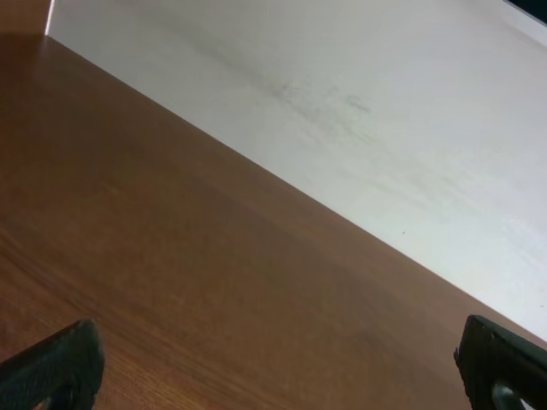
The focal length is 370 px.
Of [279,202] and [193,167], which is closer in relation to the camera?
[193,167]

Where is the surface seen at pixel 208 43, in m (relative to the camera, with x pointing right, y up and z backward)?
(-0.104, 0.259, -0.598)

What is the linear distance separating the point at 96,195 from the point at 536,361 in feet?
1.295

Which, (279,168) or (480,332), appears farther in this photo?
(279,168)

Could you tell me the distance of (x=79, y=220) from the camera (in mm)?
345

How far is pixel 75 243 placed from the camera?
0.321 meters

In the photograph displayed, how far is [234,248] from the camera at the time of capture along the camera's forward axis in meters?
0.424

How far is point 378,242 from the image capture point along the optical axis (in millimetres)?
627

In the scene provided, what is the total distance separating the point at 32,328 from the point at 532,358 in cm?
28.0

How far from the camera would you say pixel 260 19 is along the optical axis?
1.857 feet

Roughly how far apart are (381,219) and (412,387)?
1.002 ft

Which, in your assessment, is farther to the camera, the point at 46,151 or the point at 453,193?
the point at 453,193

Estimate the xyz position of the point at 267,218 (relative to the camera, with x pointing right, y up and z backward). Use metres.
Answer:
(-0.007, -0.019, -0.513)

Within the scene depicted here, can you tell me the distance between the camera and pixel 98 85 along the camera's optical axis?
0.604m

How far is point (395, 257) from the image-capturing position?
61.3 cm

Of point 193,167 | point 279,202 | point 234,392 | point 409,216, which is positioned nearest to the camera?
point 234,392

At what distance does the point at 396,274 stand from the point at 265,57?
0.395m

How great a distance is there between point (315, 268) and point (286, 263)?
4.4 centimetres

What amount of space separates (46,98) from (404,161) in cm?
52.2

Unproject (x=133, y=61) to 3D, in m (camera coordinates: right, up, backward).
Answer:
(-0.240, 0.246, -0.639)

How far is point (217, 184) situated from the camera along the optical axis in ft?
1.724

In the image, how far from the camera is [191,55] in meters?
0.611

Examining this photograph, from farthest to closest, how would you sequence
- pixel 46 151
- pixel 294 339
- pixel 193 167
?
pixel 193 167 > pixel 46 151 > pixel 294 339
